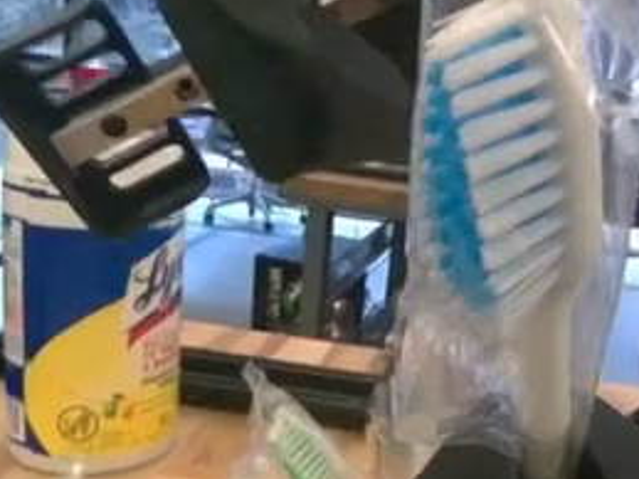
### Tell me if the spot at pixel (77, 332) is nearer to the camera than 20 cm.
no

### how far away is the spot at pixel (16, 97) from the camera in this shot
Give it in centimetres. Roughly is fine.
21

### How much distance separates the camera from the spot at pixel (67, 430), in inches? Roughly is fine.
21

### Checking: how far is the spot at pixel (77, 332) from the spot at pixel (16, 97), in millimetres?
327

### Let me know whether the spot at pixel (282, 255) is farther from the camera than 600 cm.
no

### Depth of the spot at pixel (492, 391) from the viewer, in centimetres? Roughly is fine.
8

